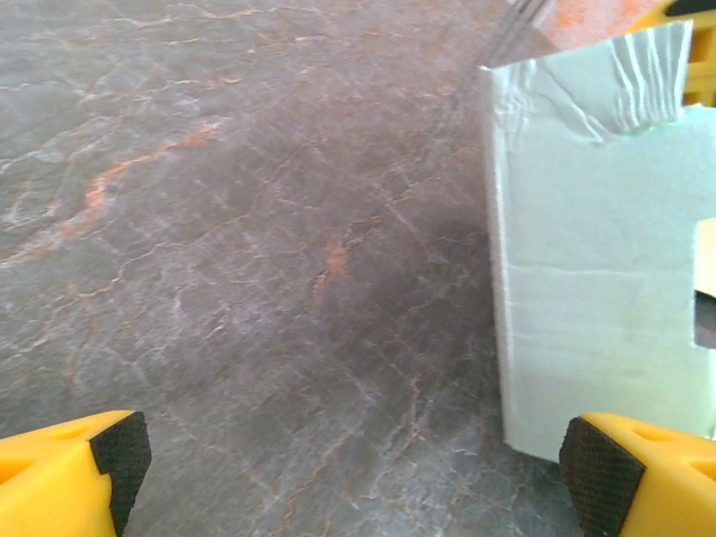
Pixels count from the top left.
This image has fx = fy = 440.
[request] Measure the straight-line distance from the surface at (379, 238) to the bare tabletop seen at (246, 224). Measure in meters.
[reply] Approximately 0.076 m.
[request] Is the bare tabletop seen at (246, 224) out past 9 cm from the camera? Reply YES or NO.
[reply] YES.
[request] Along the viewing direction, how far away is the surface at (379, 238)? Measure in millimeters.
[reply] Approximately 250 mm.
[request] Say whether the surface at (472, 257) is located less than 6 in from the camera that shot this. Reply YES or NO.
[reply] NO.
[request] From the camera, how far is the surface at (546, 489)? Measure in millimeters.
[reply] Approximately 201 mm.
